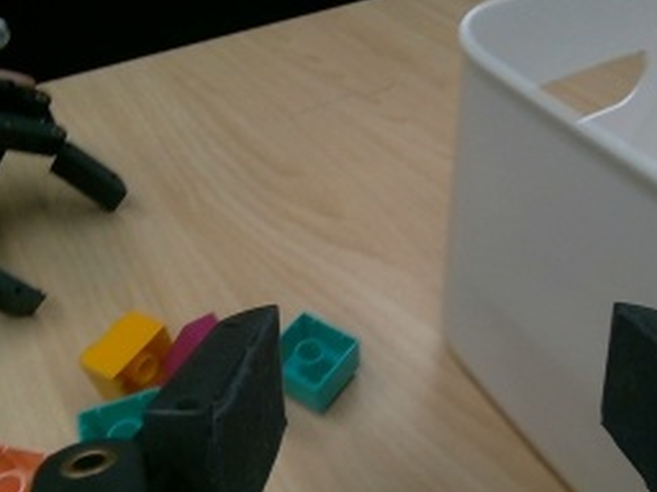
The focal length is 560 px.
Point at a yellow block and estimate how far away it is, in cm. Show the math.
Pixel: (124, 357)
Edges: (99, 387), (165, 326)
Apparent size = √((165 - 99)² + (387 - 326)²) = 90 px
Physical size ≈ 3.5 cm
Distance from the camera = focal length · physical size / apparent size = 560 · 3.5 / 90 = 21.8 cm
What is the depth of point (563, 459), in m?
0.21
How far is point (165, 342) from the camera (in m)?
0.24
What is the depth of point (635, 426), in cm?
9.0
